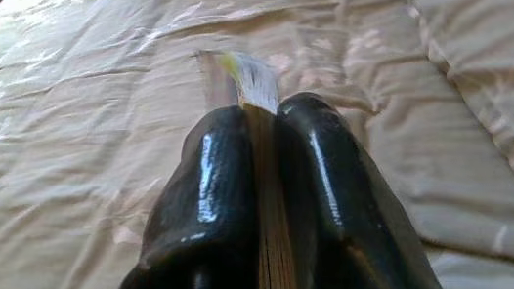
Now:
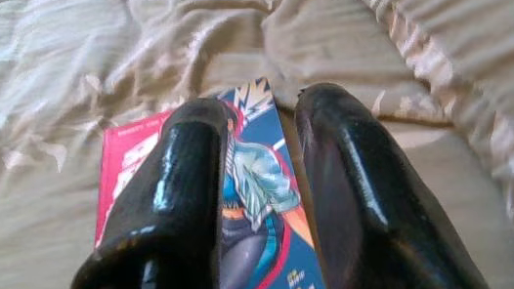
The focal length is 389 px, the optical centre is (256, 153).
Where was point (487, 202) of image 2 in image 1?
out of view
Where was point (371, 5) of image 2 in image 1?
[492, 130]
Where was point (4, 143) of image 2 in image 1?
[115, 216]
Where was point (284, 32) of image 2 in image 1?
[391, 139]
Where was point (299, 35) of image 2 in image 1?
[407, 145]
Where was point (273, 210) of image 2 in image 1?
out of view
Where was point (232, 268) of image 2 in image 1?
out of view
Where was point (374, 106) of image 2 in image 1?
[495, 243]
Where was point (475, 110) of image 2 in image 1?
out of view
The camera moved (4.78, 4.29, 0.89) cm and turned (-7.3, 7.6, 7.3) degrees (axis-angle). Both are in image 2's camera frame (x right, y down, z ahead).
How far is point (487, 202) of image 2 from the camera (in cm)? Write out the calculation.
Match in image 1: out of view, so can't triangulate
Depth by eye: about 22.9 cm
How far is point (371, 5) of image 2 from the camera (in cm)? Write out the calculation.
Match in image 1: (492, 130)
Lens distortion: small
With the camera's turn undone = (492, 130) rotated by (7.3, -7.6, -7.3) degrees = (423, 57)
Disparity in x = 423 - 371 = 52 px
Pixels from centre = 423 - 256 = 167 px
Depth = (focal length * move right - pixels from centre * move ahead) / disparity = (389 * 4.78 - 167 * 0.89) / 52 = (1859.42 - 148.63) / 52 = 1710.79 / 52 = 32.9 cm
